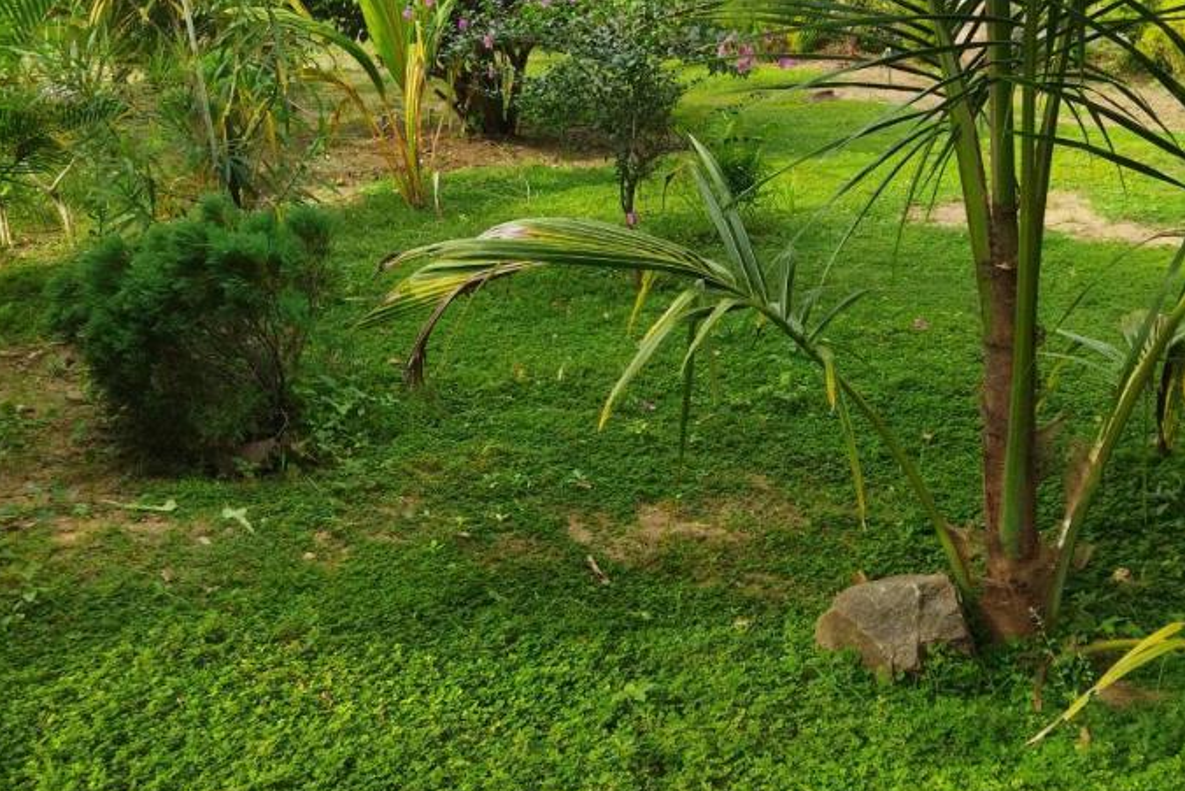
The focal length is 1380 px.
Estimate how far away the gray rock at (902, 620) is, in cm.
262.3
